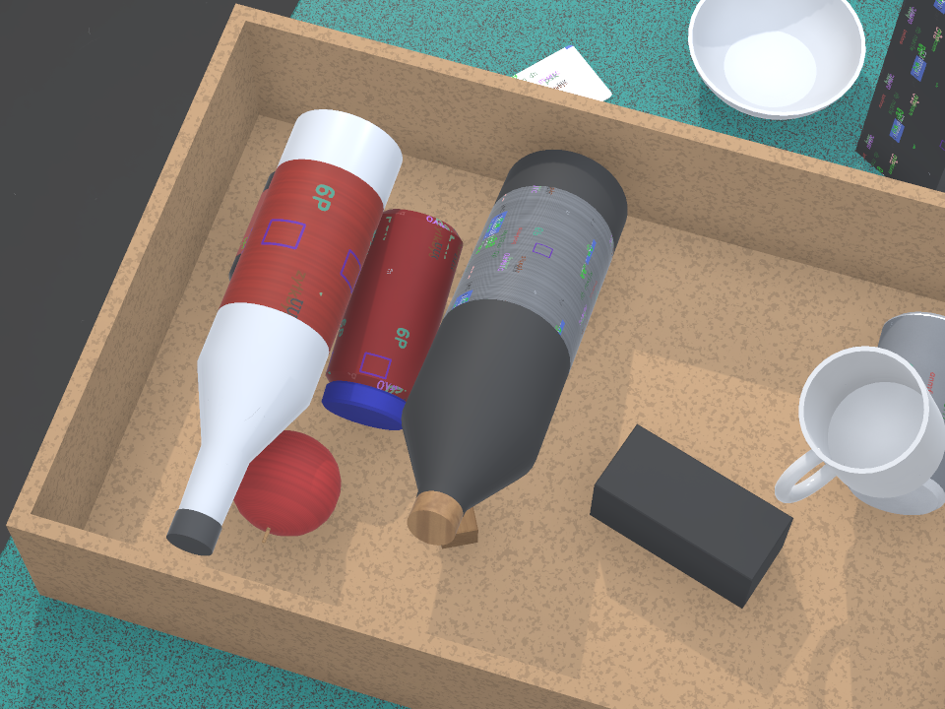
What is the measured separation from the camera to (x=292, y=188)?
1390 millimetres

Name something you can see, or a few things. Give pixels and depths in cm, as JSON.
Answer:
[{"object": "bottle", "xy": [283, 305], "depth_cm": 135.0}, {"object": "jar", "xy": [392, 318], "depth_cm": 141.2}]

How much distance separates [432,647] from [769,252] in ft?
1.379

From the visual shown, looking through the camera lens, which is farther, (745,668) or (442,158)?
(442,158)

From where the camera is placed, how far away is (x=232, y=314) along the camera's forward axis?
1.353m

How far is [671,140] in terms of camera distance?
4.693ft

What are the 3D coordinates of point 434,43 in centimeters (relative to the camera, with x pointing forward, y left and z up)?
(160.0, 2.8, 23.0)

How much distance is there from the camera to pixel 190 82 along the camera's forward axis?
8.844ft

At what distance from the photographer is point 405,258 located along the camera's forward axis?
1422 mm

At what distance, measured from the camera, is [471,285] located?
1.376 meters

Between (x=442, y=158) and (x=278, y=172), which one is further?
(x=442, y=158)

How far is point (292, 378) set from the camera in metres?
1.342

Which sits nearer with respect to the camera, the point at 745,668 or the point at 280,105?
the point at 745,668

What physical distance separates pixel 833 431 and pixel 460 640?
0.275 m

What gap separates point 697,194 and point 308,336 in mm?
302

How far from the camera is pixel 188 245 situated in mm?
1479

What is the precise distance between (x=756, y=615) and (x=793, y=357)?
19.0cm

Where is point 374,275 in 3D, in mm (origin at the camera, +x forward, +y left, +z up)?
(1424, 65, 52)
